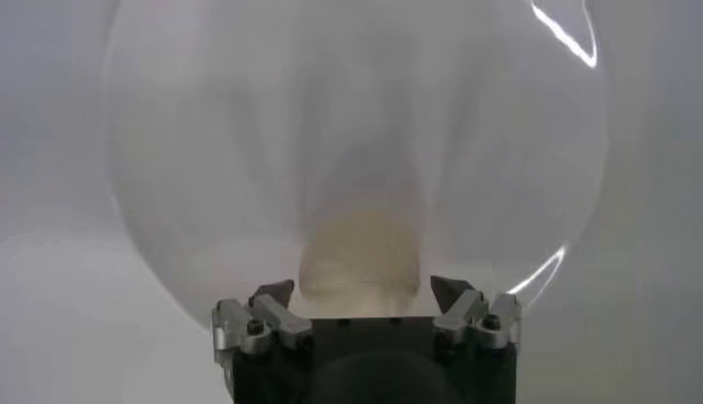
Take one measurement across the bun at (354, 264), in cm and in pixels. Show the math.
True span ≈ 8.2 cm
Endpoints: (300, 264), (419, 264)
Apparent span = 419 - 300 = 119 px
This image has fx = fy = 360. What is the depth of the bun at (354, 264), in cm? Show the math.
Distance = focal length · true span / apparent span = 360 · 8.2 / 119 = 24.8 cm
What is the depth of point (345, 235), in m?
0.248
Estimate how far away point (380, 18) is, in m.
0.234
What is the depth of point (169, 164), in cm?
22.2
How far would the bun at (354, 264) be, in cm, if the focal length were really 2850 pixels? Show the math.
Distance = focal length · true span / apparent span = 2850 · 8.2 / 119 = 196.4 cm
